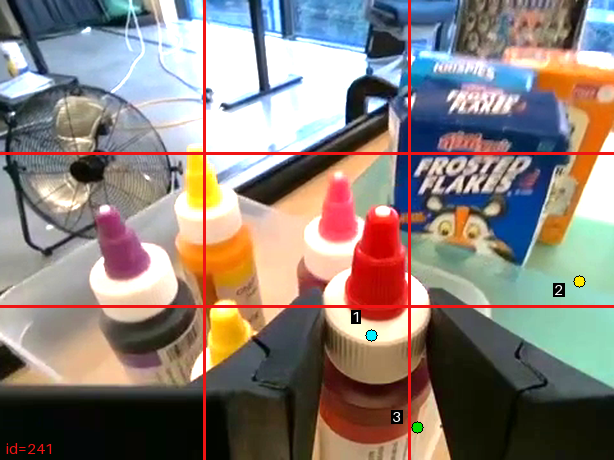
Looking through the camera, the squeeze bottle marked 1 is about 9 cm away.
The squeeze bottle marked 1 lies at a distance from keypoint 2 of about 24 cm.
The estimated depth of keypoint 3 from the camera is 11 cm.
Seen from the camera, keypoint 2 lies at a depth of 27 cm.
